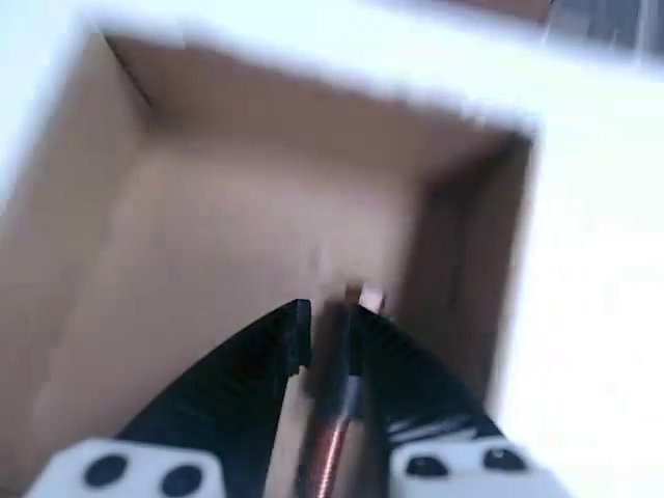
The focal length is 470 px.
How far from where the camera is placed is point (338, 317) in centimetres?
18.3

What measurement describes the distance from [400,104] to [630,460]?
0.154 metres

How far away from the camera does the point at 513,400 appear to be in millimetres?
178

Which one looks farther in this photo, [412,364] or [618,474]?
[618,474]

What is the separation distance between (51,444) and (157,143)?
12.4 centimetres

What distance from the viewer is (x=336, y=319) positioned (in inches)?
7.19

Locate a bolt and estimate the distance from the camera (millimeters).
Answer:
[330, 437], 164 millimeters

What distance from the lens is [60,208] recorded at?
0.568 feet

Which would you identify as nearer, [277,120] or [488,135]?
[488,135]

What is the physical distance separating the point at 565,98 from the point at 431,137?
9.4 cm

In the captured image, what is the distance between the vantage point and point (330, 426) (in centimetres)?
16.5

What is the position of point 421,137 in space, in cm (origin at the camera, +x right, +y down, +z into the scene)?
(3.0, -4.1, 17.2)

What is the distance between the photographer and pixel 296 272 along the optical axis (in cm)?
18.9

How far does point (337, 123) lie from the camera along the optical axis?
18.1 centimetres

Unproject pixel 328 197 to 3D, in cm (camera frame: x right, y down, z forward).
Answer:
(-0.6, -2.2, 19.9)

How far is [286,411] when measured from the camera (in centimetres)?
17.0

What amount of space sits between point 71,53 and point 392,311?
0.485ft

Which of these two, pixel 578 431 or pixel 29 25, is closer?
pixel 578 431
